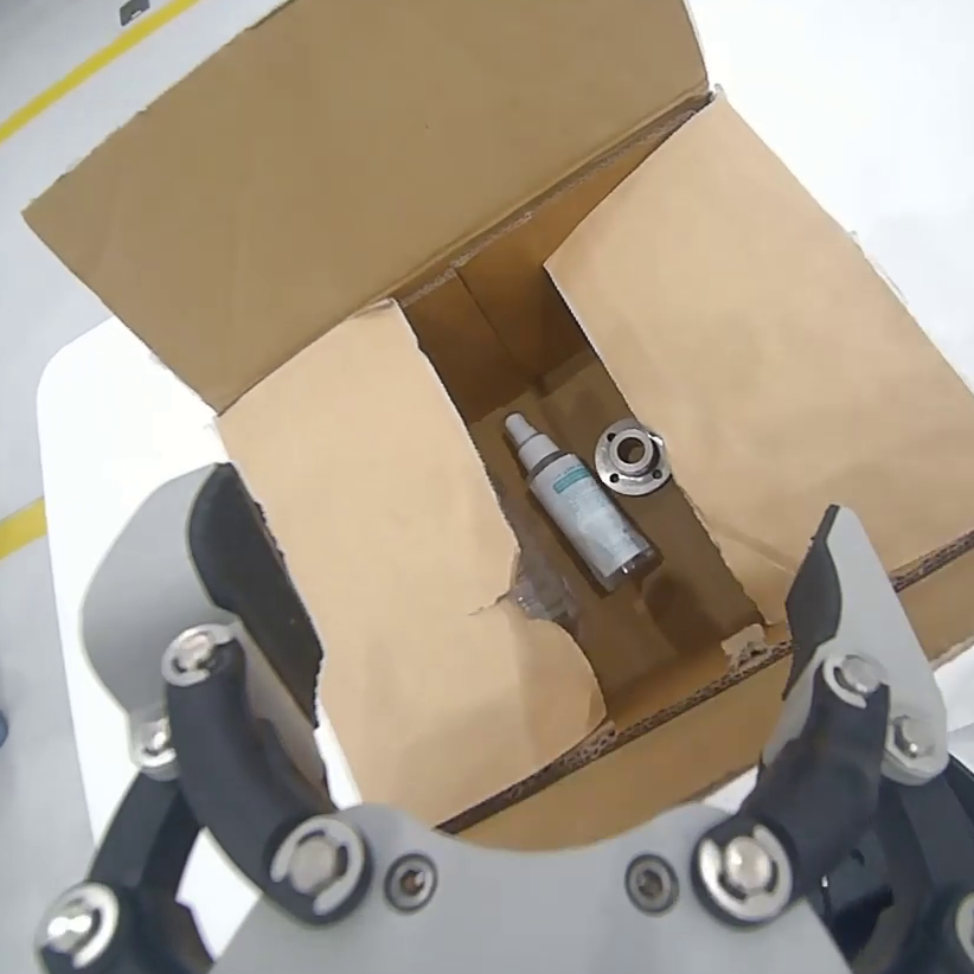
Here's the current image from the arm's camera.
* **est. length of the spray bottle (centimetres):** 14
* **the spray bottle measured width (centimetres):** 4
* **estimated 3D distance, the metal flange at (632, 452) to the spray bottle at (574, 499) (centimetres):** 6
